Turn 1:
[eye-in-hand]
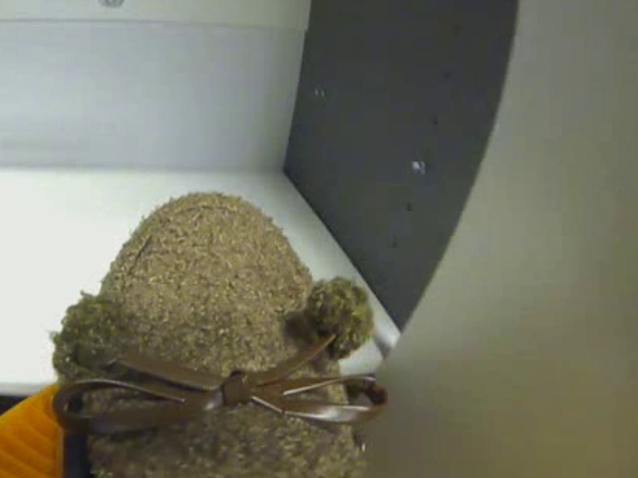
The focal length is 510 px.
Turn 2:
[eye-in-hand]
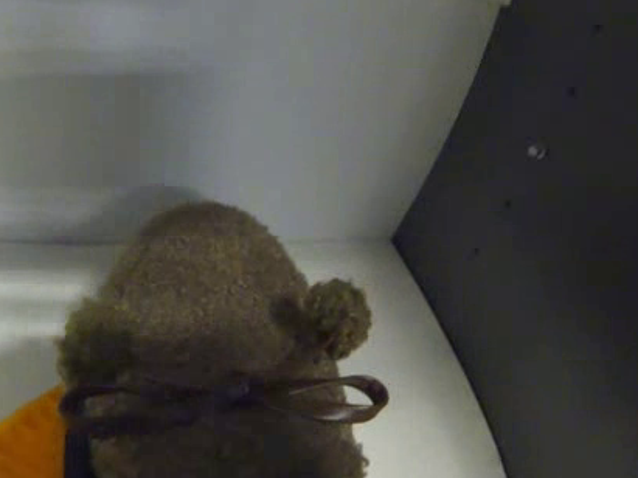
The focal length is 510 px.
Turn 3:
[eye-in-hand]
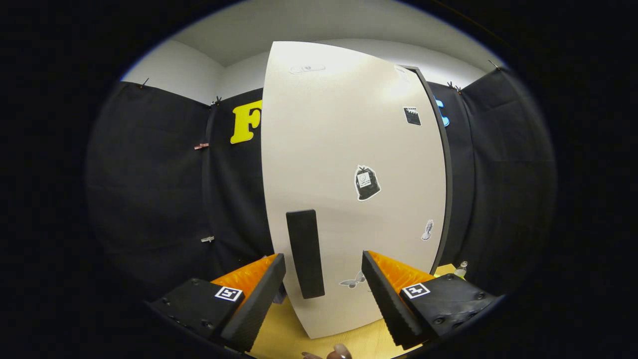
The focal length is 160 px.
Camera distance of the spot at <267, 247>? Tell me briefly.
Its depth is about 83.4 centimeters.
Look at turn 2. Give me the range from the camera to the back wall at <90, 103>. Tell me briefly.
Depth: 16.6 centimeters.
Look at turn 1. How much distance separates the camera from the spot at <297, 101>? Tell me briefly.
Roughly 48.2 centimeters.
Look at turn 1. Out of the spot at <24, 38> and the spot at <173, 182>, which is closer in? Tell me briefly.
It looks like the spot at <24, 38> is nearer.
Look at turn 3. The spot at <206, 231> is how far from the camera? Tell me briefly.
I'd estimate 80.6 centimeters.
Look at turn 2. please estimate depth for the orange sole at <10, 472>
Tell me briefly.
Maybe 8.2 centimeters.
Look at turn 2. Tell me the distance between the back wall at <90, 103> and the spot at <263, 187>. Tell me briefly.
It's about 9.1 centimeters.
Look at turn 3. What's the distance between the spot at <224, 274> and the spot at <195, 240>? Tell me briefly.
I'd say 35.6 centimeters.
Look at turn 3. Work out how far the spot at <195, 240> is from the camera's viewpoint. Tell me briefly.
Somewhere near 71.5 centimeters.
